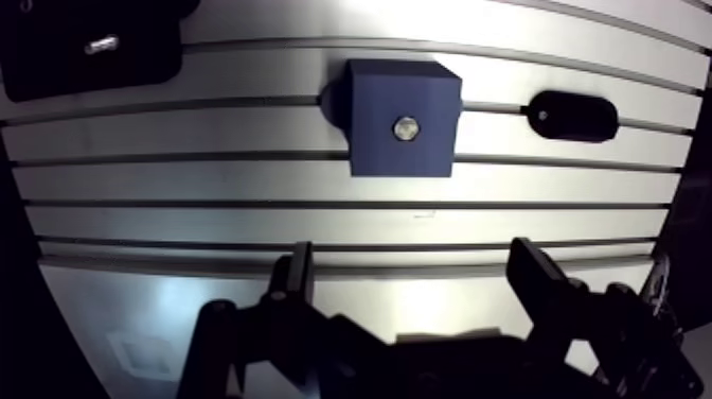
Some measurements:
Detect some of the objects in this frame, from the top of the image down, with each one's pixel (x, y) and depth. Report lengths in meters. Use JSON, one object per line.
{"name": "blue box", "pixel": [427, 94], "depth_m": 0.263}
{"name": "black oval plastic part", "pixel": [554, 115], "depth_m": 0.325}

